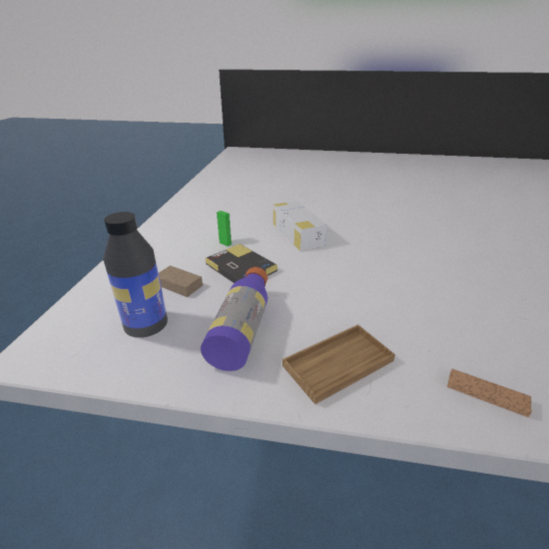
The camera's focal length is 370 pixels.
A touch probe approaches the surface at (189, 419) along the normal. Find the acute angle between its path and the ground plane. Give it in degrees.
0

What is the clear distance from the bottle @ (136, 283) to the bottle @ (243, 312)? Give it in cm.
6.8

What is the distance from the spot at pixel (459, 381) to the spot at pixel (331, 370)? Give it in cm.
12.4

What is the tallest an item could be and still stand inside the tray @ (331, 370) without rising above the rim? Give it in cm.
0.8

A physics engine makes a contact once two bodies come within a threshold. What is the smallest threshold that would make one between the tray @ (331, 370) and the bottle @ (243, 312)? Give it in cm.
3.4

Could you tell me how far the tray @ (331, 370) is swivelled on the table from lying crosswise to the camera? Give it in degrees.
32

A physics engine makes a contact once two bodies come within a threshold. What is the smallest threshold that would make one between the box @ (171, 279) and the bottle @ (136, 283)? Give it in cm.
3.9

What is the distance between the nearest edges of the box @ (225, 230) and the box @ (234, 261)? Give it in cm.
2.4

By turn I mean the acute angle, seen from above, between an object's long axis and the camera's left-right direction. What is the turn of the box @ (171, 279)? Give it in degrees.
31

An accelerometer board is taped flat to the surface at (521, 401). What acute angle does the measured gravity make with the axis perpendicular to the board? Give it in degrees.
1

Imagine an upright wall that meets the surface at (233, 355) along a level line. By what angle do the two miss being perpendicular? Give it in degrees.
90

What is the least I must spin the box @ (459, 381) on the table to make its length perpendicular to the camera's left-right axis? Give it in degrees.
60

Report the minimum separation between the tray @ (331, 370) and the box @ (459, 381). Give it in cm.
5.5

